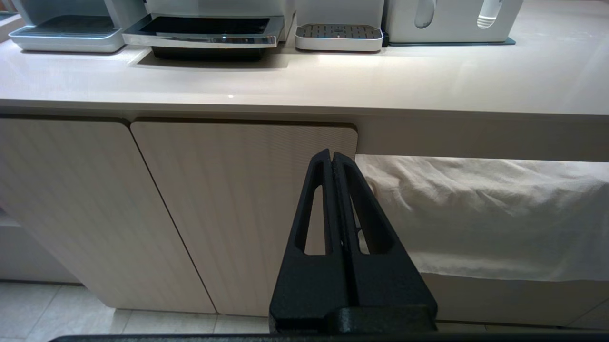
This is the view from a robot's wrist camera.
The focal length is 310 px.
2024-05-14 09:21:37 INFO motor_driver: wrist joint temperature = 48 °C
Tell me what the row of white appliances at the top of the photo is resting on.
The white appliances are resting on a glossy, pale countertop.
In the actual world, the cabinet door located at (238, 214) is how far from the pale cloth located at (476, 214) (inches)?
The 3D distance between the cabinet door located at (238, 214) and the pale cloth located at (476, 214) comes to 24.3 inches.
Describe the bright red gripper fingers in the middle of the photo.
The gripper fingers are black rather than red, and they taper to a point with triangular cutouts.
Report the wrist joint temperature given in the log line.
The log line gives the wrist joint temperature as 48 °C.
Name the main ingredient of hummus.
Chickpeas.
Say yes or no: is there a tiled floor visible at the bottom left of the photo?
Yes, there is.
